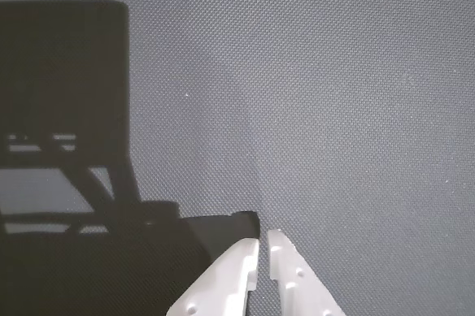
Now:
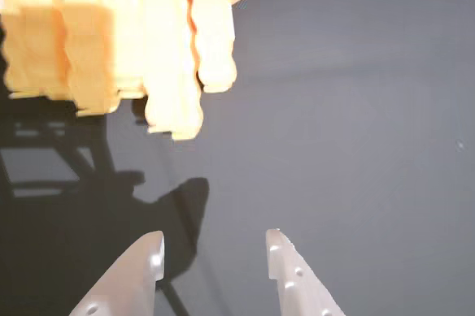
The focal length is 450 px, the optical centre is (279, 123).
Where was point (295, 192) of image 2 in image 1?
[470, 21]
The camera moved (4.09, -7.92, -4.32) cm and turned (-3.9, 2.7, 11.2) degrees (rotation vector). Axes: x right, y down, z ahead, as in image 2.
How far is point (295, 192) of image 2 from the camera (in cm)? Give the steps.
Same point in image 1: (470, 21)
Lens distortion: too large to triangulate
Depth by eye ≈ 17.1 cm
